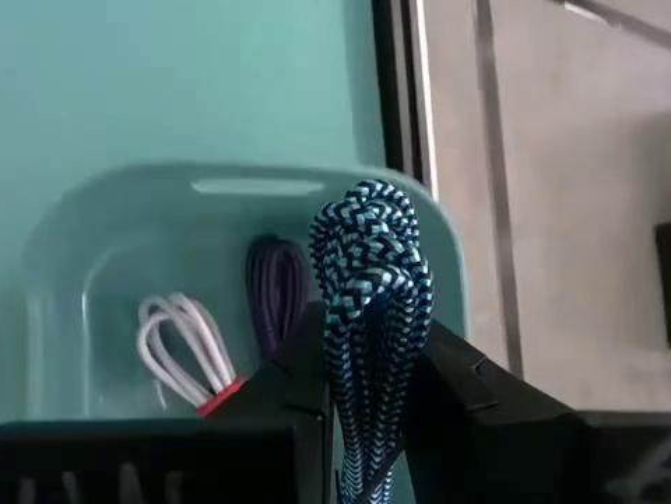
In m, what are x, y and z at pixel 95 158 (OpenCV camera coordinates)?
(-0.097, -0.037, 0.179)

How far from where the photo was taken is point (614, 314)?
1.815m

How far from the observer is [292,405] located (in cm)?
6.0

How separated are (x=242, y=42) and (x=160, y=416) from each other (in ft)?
0.562

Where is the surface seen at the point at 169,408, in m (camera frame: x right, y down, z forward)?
(-0.069, 0.064, 0.186)

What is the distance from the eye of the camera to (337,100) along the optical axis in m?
0.237

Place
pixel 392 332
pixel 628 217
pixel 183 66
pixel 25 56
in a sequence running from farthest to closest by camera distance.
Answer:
pixel 628 217, pixel 183 66, pixel 25 56, pixel 392 332

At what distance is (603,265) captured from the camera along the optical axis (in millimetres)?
1794

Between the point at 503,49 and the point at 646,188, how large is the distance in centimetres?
97.6

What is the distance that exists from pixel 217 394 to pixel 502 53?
1711 mm

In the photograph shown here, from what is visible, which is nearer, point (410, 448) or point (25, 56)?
point (410, 448)

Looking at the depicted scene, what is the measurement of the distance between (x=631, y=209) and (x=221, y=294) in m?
2.169

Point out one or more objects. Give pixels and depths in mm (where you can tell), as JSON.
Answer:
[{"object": "cable", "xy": [368, 322]}, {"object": "bin", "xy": [65, 280], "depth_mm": 171}]

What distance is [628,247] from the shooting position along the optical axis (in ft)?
6.204

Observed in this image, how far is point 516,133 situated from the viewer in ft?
5.232

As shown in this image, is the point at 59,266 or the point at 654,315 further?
the point at 654,315

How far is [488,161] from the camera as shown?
1512 millimetres

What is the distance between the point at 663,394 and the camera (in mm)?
1957
